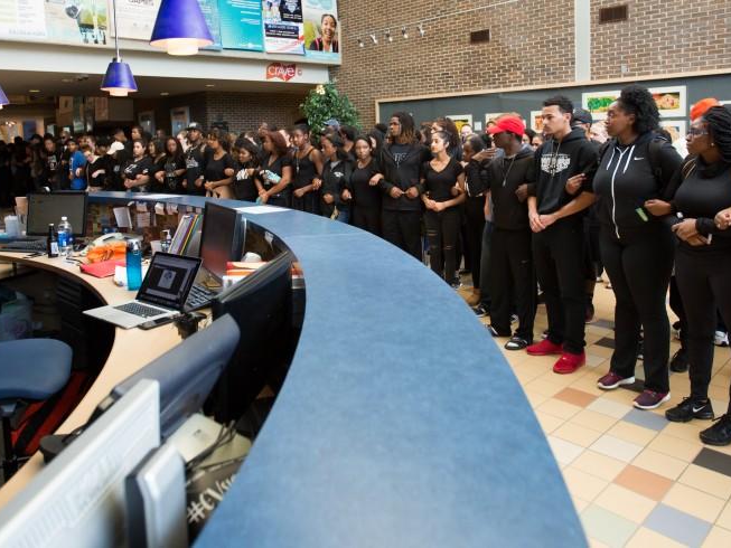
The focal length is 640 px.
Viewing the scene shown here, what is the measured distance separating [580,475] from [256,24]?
10094 mm

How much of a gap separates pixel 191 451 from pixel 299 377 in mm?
203

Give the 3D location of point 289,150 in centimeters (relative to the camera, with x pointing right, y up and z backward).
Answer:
(-83, 136, -711)

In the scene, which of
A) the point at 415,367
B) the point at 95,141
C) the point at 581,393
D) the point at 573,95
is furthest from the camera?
the point at 95,141

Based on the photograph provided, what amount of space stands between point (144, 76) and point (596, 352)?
9.06m

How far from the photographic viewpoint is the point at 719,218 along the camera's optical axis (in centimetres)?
258

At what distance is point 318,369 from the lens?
3.50ft

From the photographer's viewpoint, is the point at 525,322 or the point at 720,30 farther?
the point at 720,30

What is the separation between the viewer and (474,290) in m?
5.96

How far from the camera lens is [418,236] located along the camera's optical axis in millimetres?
5661

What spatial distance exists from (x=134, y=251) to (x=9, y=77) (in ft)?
30.3

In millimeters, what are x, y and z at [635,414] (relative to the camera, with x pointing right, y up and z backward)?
(1376, -716, -3177)

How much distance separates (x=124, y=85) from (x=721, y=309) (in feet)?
15.6

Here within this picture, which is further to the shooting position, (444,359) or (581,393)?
(581,393)

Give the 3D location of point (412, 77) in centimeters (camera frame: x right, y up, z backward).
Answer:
(82, 339, -1099)

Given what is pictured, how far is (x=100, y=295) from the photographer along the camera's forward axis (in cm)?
337

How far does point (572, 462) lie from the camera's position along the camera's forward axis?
2740 millimetres

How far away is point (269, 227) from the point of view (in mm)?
3146

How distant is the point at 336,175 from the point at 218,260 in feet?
10.7

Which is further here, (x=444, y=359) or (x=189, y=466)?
(x=444, y=359)

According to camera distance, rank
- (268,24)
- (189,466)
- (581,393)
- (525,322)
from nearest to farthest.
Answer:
(189,466) → (581,393) → (525,322) → (268,24)

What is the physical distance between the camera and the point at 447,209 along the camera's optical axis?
5.48 meters

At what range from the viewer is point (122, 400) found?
2.43 ft
